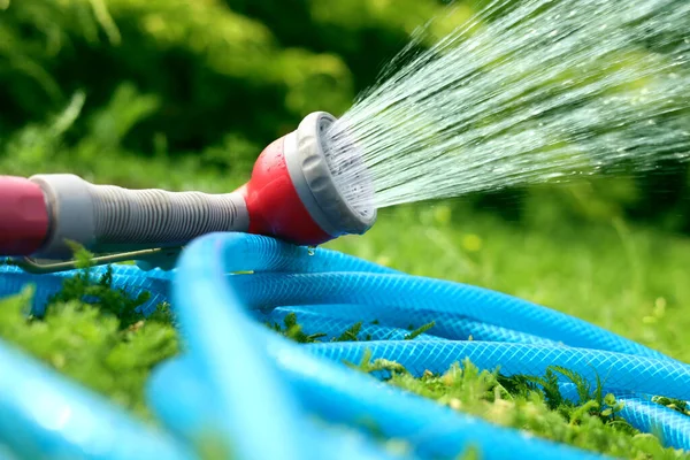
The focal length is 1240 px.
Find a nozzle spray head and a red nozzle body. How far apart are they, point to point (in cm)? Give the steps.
Nozzle spray head: at (306, 188), depth ≈ 68.0 cm
Red nozzle body: at (278, 200), depth ≈ 69.7 cm
Offset in the image plane ≈ 1.7 cm
Depth offset = 69.7 − 68.0 = 1.7 cm
Total distance = √(offset in the image plane² + depth offset²) = √(1.7² + 1.7²) = 2.4 cm
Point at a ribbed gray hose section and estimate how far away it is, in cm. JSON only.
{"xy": [163, 215], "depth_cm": 66.6}
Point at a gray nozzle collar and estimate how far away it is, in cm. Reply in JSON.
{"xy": [320, 179], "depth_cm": 67.5}
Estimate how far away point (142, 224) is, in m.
0.66
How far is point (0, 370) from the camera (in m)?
0.46
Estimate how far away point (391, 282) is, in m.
0.74
